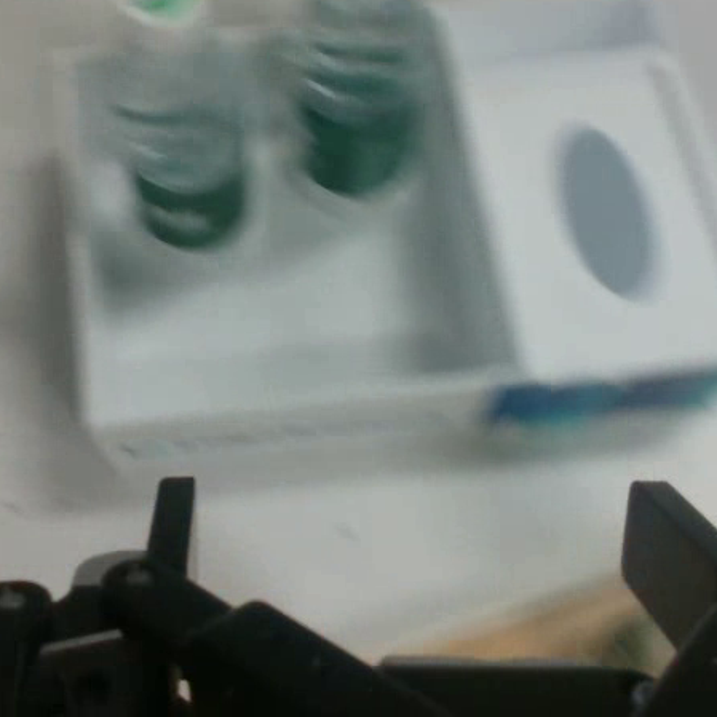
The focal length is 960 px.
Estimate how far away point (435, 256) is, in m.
0.523
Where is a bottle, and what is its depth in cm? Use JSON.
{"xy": [178, 133], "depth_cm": 42.4}
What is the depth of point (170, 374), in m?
0.506
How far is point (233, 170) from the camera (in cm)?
45.1
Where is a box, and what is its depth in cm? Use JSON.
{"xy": [551, 273], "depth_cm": 43.1}
